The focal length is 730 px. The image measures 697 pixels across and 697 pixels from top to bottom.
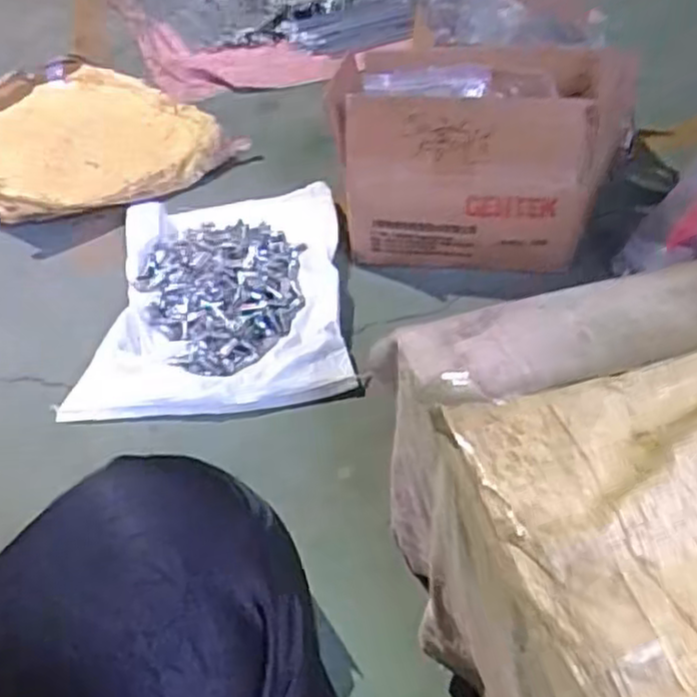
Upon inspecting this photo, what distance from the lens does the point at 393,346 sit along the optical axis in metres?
0.595

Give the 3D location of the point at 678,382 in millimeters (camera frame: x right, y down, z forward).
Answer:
(204, 21, 451)

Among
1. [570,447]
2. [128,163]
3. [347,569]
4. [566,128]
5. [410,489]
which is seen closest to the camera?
[570,447]

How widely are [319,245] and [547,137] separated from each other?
0.405 meters

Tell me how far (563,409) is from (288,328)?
0.644m

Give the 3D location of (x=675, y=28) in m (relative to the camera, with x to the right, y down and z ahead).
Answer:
(0.744, -0.728, 1.656)

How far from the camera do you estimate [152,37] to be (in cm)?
213.0

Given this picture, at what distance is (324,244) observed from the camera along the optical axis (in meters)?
1.222

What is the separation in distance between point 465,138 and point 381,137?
121 millimetres

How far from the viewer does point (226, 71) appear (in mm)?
2006

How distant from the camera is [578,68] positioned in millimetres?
1181

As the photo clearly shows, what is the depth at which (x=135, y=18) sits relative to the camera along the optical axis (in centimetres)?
233.5

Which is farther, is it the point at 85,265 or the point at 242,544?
the point at 85,265

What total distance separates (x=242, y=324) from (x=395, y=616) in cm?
50.1

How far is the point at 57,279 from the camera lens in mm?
1250

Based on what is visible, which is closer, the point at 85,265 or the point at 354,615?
the point at 354,615

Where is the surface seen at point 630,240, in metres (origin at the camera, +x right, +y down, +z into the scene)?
(0.407, -0.155, 1.051)

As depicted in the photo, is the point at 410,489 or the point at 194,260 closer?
the point at 410,489

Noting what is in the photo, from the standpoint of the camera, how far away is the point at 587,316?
1.875 feet

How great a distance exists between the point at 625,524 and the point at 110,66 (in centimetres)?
203.0

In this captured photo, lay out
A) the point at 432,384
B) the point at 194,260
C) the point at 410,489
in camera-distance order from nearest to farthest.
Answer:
the point at 432,384 → the point at 410,489 → the point at 194,260

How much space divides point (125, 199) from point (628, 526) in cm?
123.3

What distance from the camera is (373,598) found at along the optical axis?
0.697 metres
